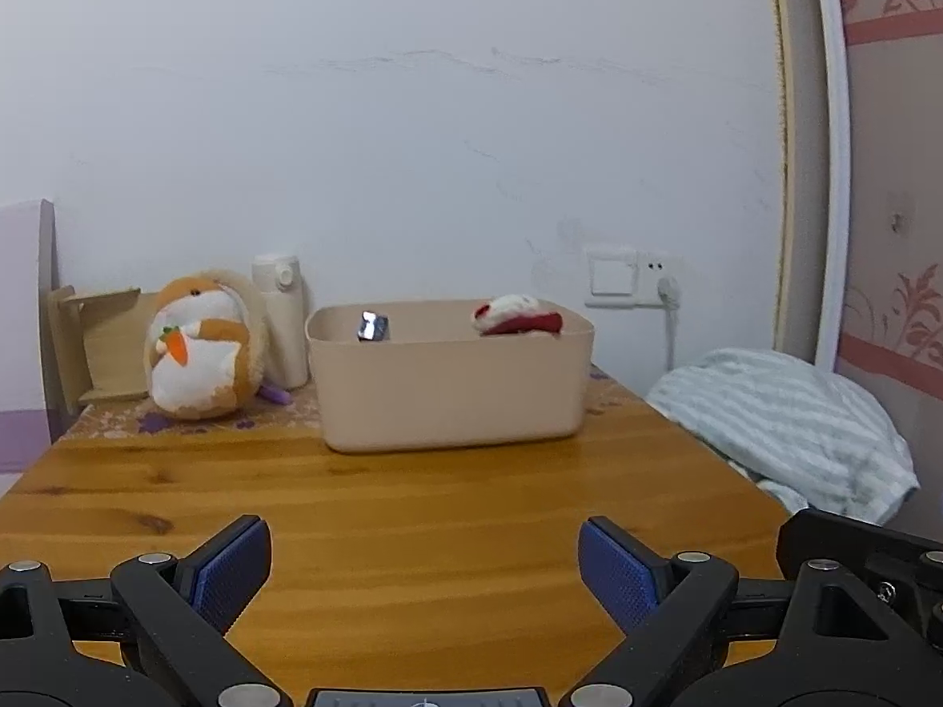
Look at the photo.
Question: A vertical partition drawn in the image halfway between the red-and-white soft toy at pixel 509,315 and the hamster plush at pixel 207,333 splits the picture in two. Which part holds the red-and-white soft toy at pixel 509,315: right or left?
Answer: right

Question: If I add a logo on one half, which half makes it overlap the hamster plush at pixel 207,333, right or left?
Answer: left

